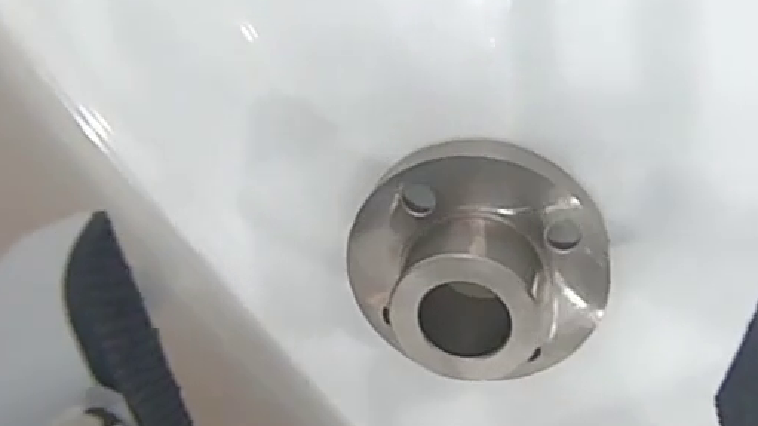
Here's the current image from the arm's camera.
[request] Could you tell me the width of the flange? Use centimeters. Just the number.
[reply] 5.2
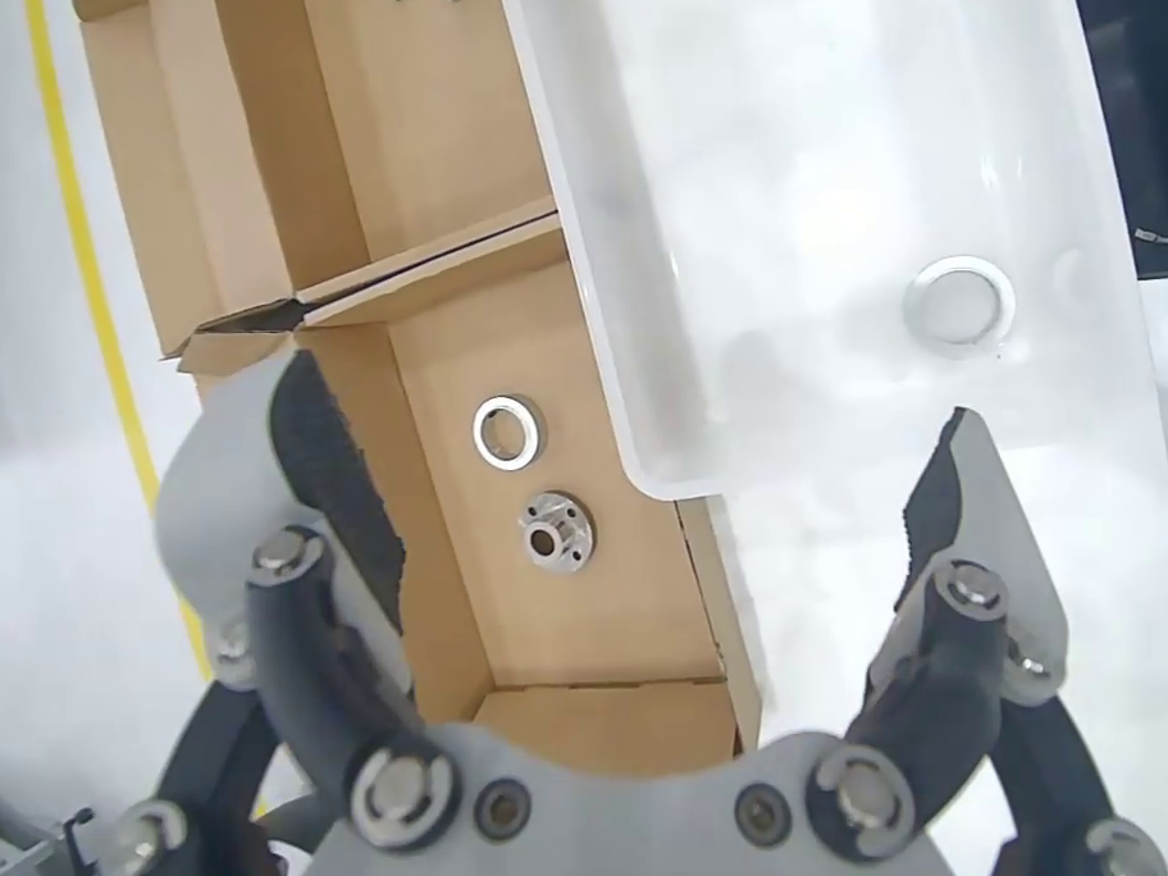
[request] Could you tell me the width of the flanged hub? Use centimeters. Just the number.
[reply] 4.9
